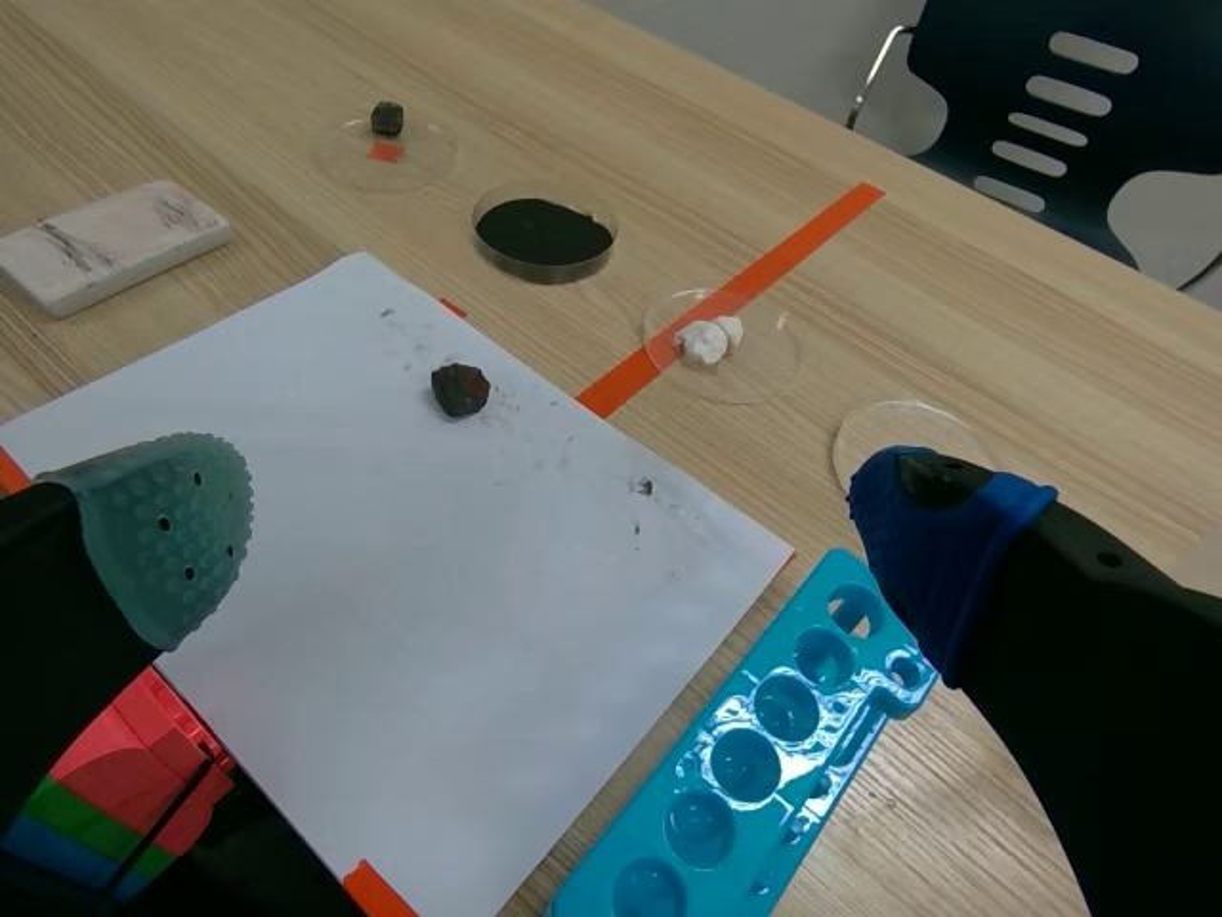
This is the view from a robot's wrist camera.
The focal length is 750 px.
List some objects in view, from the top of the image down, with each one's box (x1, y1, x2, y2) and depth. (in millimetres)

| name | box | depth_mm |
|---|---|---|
| black chair | [846, 0, 1222, 267] | 1022 |
| black rock | [370, 101, 405, 138] | 493 |
| clear petri dish | [315, 109, 458, 193] | 488 |
| petri dish with black powder | [474, 180, 619, 285] | 459 |
| white paper sheet | [0, 254, 790, 917] | 305 |
| clear petri dish | [642, 288, 802, 405] | 417 |
| black rock | [432, 363, 491, 418] | 354 |
| clear petri dish | [832, 399, 995, 493] | 394 |

